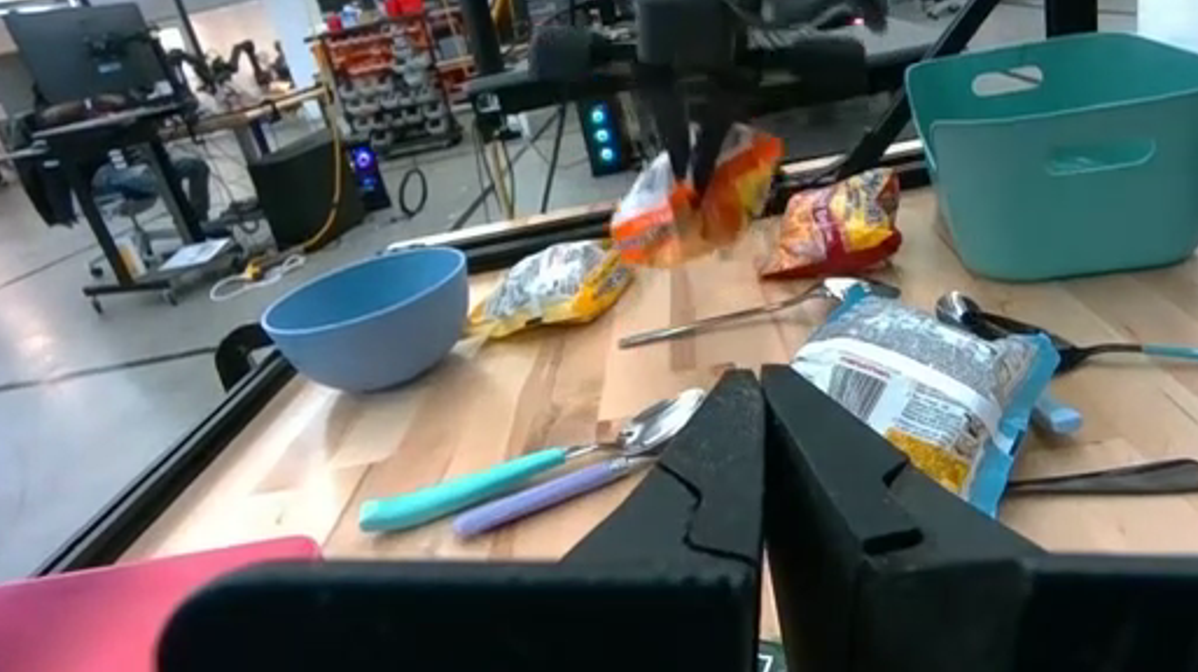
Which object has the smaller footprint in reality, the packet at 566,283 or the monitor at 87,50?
packet
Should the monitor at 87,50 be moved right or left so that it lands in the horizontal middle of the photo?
right
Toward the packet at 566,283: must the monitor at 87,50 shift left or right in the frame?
right
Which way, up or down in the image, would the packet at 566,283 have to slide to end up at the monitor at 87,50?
up
